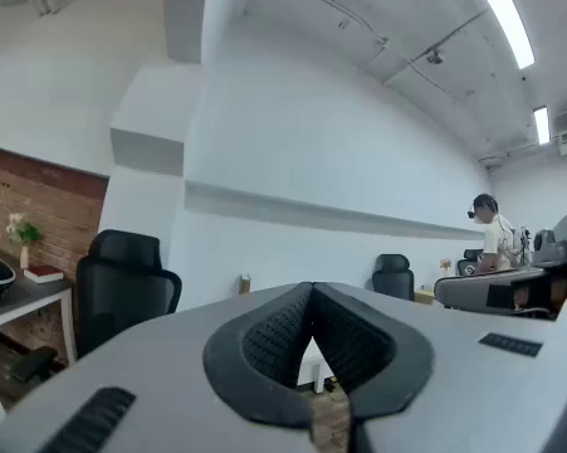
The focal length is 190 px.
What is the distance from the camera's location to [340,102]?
1.344 m

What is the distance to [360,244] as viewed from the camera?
59.72 inches

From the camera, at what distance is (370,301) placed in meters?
0.085

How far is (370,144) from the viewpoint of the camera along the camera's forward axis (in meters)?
1.428

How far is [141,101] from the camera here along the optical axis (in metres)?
0.723

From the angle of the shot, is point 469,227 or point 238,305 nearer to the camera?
point 238,305

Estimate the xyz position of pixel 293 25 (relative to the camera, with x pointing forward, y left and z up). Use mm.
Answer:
(1132, -24, 1782)

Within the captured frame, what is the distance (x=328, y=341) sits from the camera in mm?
96

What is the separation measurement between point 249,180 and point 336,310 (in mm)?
1057

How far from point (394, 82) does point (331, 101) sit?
1010mm

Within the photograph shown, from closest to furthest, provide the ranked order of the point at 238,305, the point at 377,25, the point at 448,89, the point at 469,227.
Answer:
the point at 238,305, the point at 377,25, the point at 448,89, the point at 469,227

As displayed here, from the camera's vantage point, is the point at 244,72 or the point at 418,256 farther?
the point at 418,256

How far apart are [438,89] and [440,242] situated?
189.3 centimetres

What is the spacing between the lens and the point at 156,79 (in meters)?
0.740

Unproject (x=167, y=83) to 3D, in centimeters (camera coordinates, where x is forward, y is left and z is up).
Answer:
(76.3, 64.4, 71.1)

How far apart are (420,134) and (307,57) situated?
5.315ft

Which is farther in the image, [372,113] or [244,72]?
[372,113]

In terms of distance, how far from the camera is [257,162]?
1096mm

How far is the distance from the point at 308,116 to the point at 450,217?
2.134 metres

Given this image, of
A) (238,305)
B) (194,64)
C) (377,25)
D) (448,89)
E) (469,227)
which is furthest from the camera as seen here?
(469,227)

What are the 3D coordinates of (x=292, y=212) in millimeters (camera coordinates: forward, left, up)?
(1337, -61, 100)

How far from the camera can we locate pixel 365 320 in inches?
2.78

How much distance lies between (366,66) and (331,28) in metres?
0.570
